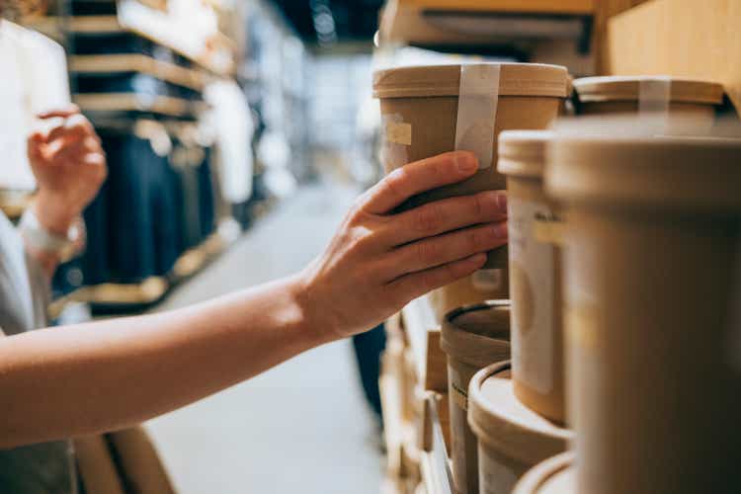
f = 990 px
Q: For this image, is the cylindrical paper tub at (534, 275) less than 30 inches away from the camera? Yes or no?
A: yes
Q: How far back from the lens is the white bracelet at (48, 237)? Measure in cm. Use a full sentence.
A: The white bracelet at (48, 237) sits 112.9 centimetres from the camera.
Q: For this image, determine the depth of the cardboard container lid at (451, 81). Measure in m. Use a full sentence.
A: The camera sees the cardboard container lid at (451, 81) at a depth of 0.727 metres.
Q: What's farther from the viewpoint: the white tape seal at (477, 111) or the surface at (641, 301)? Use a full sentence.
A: Of the white tape seal at (477, 111) and the surface at (641, 301), the more remote from the camera is the white tape seal at (477, 111).
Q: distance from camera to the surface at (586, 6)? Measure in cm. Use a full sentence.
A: Looking through the camera, the surface at (586, 6) is about 112.1 centimetres away.
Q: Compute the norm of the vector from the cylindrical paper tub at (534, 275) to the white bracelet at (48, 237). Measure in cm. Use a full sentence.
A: The real-world distance between the cylindrical paper tub at (534, 275) and the white bracelet at (48, 237) is approximately 71.8 centimetres.
